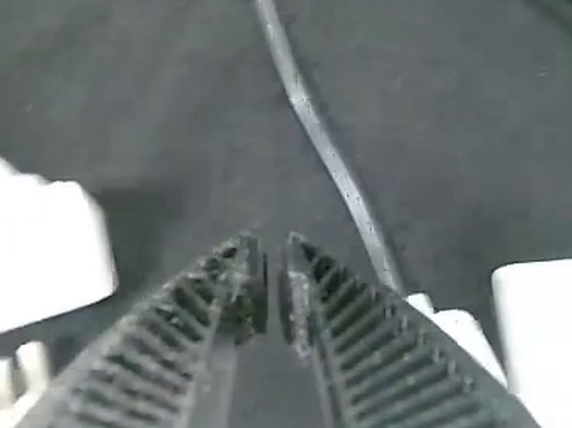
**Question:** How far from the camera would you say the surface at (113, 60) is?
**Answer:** It's roughly 8.3 inches from the lens.

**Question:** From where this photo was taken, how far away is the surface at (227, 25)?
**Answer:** The camera is 8.3 inches from the surface at (227, 25).

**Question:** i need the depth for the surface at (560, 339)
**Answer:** About 7.2 inches from the camera.

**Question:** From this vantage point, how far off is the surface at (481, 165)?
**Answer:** The depth is 8.1 inches.

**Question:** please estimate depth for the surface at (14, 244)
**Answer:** Estimated at 7.3 inches.

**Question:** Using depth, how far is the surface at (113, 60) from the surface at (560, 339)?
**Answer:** I get 5.9 inches.

